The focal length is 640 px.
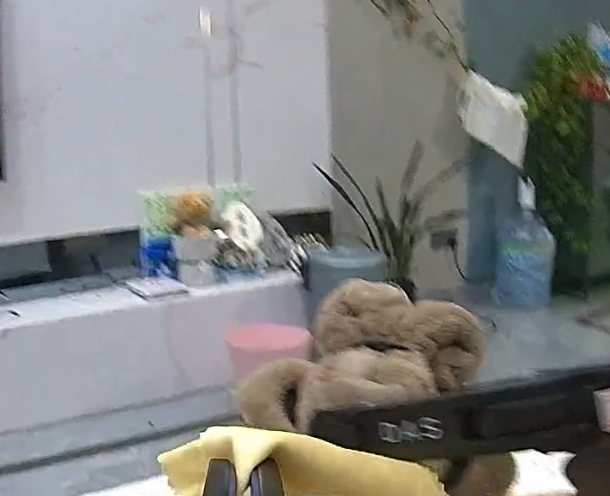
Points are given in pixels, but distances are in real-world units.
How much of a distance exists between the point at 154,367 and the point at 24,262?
1.695 ft

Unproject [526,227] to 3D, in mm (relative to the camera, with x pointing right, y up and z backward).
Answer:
(978, 106, -2715)

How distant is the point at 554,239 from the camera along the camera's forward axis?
2834mm

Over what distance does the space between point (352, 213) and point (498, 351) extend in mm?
739

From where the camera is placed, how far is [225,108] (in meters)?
2.085

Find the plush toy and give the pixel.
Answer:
[384, 350]

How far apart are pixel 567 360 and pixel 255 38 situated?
1.546 meters

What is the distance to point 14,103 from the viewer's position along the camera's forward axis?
171.1 centimetres

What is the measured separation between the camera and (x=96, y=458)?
144.3cm

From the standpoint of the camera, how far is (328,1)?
2.271 m

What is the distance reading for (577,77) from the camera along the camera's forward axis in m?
2.765

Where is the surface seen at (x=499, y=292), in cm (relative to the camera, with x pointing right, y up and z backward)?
(87.8, -18.6, -279.5)

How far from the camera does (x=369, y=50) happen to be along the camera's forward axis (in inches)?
93.97

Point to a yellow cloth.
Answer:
[332,469]

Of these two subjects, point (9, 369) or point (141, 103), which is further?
point (141, 103)

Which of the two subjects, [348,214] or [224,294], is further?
[348,214]

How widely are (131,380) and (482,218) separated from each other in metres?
1.757

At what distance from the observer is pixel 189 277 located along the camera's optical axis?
195.4 centimetres

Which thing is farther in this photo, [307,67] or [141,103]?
[307,67]
